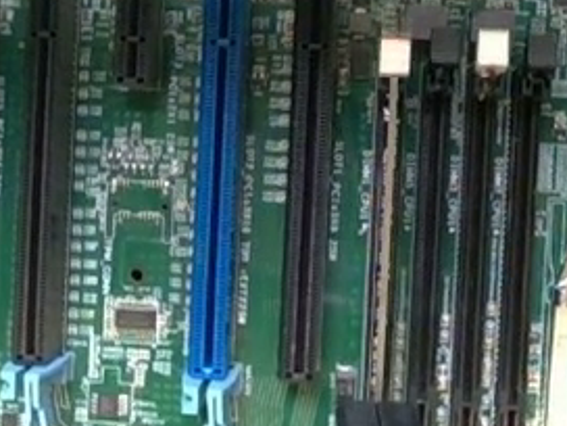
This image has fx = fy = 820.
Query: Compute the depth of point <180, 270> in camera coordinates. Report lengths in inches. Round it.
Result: 8 inches.
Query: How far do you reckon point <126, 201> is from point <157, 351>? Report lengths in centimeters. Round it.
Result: 4 centimeters.
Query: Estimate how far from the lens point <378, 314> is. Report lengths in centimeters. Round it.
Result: 19 centimeters.
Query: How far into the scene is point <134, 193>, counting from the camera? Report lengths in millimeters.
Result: 197 millimeters.
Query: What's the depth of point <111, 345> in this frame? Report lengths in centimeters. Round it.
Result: 20 centimeters.
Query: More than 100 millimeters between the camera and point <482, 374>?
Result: Yes.
